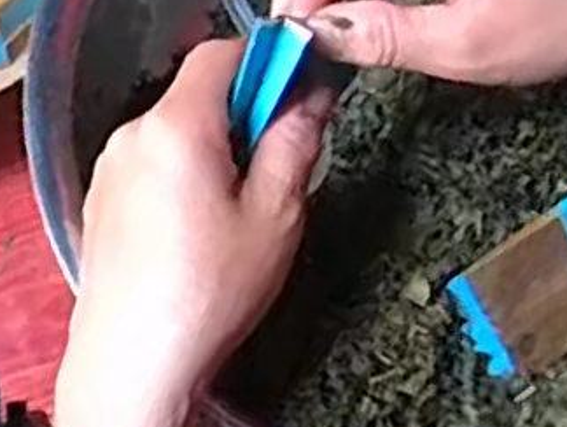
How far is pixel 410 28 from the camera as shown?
36.9 cm

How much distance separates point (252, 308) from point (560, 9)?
0.460 ft

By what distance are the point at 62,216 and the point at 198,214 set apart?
3.01 inches

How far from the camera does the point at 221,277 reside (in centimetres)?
35.3

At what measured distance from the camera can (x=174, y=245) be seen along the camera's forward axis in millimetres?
354

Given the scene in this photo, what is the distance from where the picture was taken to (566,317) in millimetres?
452

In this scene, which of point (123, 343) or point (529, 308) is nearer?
point (123, 343)

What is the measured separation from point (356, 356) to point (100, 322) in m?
0.11

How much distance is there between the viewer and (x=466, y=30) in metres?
0.36

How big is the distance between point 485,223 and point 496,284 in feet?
0.10

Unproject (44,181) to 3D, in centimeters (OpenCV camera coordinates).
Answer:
(-9.0, -1.2, 41.0)

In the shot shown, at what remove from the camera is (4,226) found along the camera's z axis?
1.649 feet

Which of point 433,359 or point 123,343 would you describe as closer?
point 123,343

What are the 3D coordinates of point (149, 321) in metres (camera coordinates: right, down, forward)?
(-0.043, 0.035, 0.354)

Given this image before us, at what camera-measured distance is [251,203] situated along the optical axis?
0.36m

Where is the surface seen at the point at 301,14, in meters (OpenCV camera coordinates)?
(0.006, -0.069, 0.379)

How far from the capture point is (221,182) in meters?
0.36

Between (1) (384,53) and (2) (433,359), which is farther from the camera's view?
(2) (433,359)

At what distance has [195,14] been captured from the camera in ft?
1.75

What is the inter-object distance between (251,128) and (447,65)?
0.07 metres

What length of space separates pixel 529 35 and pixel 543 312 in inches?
5.26
